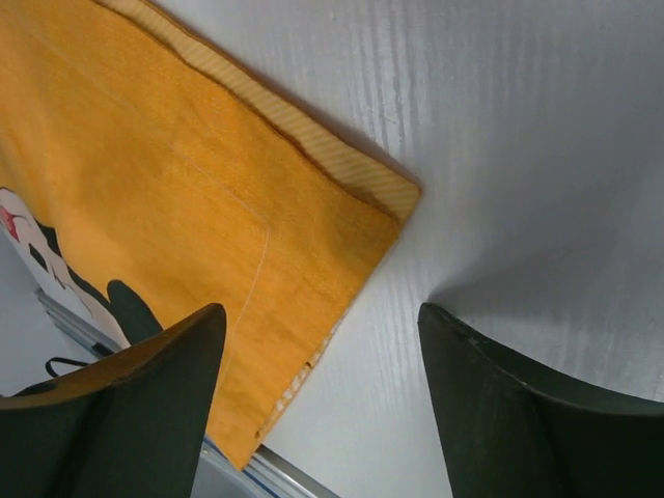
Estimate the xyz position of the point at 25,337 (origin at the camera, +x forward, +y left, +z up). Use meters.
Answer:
(0.697, 0.532, -0.148)

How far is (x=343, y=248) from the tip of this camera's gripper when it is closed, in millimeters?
23

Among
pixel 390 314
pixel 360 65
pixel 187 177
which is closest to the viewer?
pixel 360 65

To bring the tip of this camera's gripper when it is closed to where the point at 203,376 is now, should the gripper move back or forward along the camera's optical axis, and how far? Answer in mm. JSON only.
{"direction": "back", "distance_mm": 30}

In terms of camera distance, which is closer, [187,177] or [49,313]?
[187,177]

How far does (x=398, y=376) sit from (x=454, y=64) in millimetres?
126

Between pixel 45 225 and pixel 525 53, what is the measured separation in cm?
44.8

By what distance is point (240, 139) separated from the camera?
152mm

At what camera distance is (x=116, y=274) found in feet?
1.10

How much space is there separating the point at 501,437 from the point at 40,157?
35.2 cm

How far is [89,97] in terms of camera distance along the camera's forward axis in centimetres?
20.6

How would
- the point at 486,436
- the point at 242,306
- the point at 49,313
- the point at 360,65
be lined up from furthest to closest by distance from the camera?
the point at 49,313 > the point at 242,306 > the point at 360,65 > the point at 486,436

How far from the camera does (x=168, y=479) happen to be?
0.09 meters

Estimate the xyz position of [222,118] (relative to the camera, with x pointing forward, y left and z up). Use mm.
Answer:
(152, 41, 50)

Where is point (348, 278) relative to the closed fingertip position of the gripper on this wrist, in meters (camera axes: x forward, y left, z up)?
(0.008, -0.010, 0.010)

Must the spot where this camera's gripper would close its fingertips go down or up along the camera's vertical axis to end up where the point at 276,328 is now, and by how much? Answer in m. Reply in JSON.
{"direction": "down", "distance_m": 0.020}

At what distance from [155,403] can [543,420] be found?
0.246ft

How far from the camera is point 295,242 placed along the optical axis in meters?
0.16

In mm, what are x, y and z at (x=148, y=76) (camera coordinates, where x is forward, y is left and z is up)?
(166, 75, 73)

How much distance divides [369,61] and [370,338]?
4.29 inches

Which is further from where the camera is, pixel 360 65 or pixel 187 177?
pixel 187 177

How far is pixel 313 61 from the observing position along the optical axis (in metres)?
0.12

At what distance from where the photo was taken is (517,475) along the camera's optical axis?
73 mm

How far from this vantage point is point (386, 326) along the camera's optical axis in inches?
6.37

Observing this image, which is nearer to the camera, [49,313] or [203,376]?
[203,376]

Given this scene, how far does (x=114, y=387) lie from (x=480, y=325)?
10.6cm

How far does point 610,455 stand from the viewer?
5.2 centimetres
